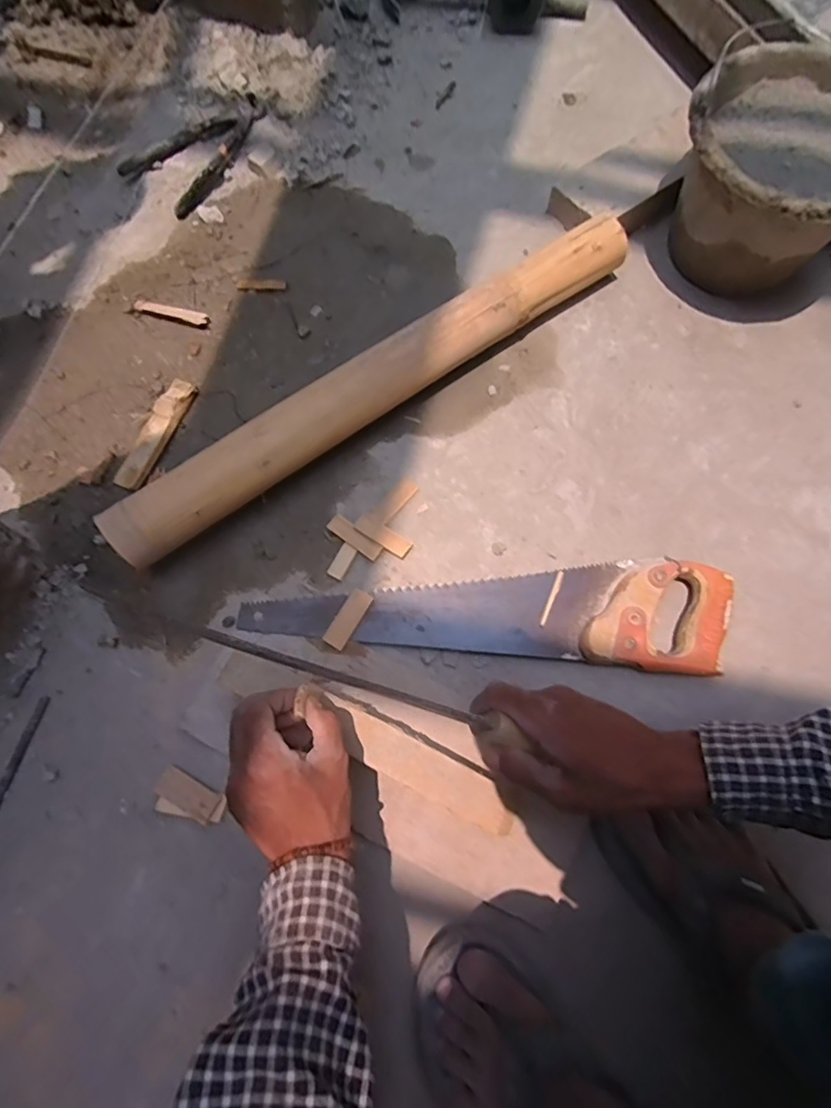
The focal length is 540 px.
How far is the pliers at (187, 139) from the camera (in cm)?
75.1
